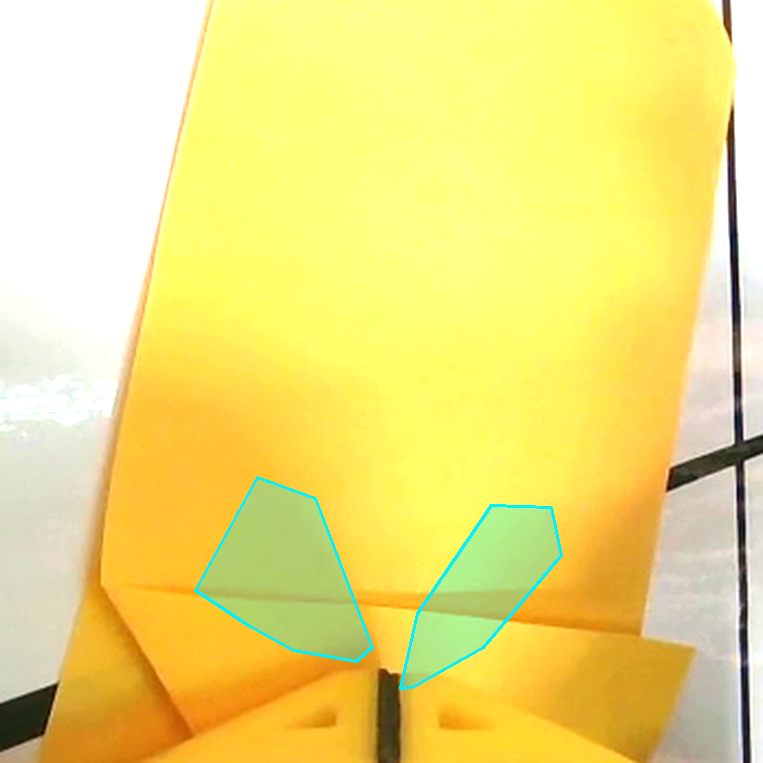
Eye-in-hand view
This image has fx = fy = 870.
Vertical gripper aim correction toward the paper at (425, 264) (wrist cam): up
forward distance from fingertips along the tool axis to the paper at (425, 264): 0.032 m
